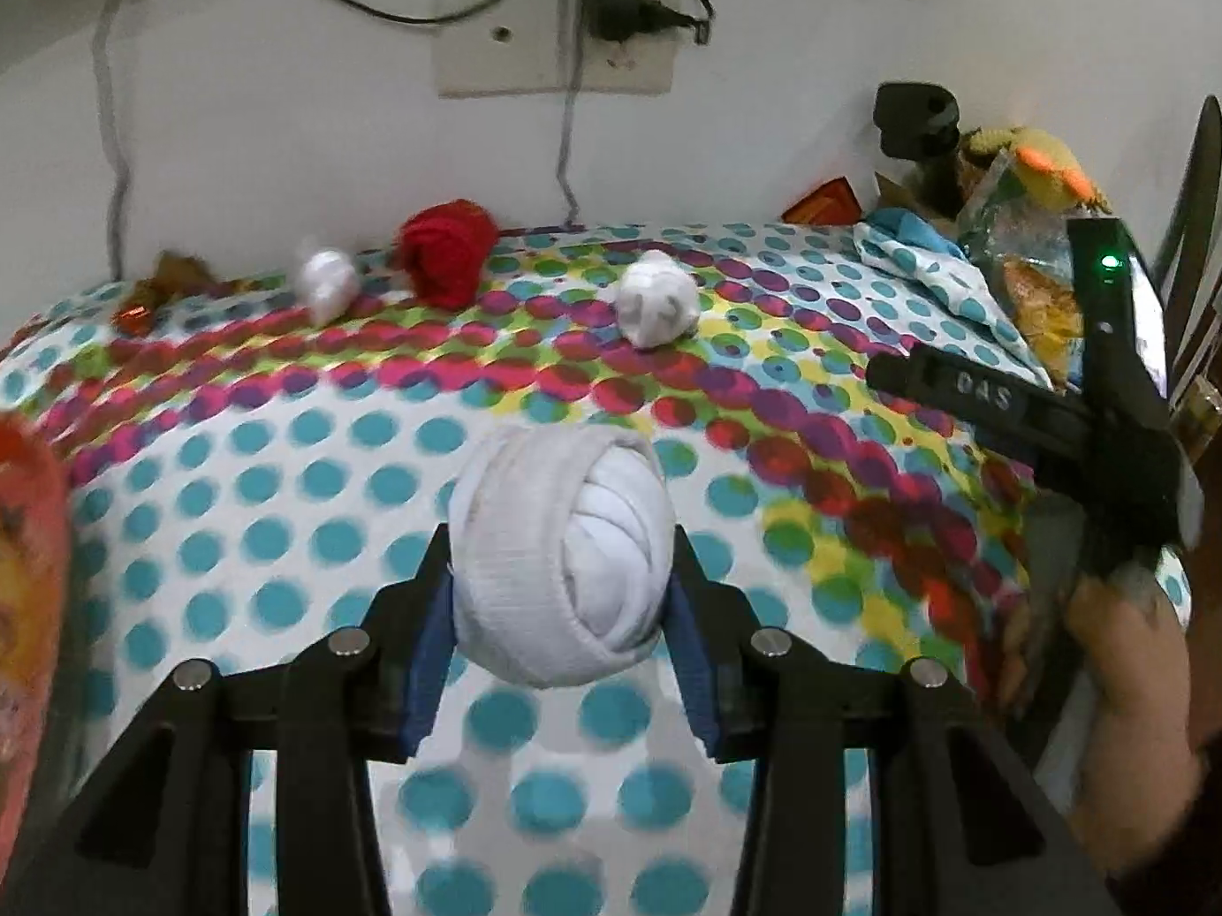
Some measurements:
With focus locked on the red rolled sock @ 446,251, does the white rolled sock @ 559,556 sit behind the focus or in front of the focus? in front of the focus
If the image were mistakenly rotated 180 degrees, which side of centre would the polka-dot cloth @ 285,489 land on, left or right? right
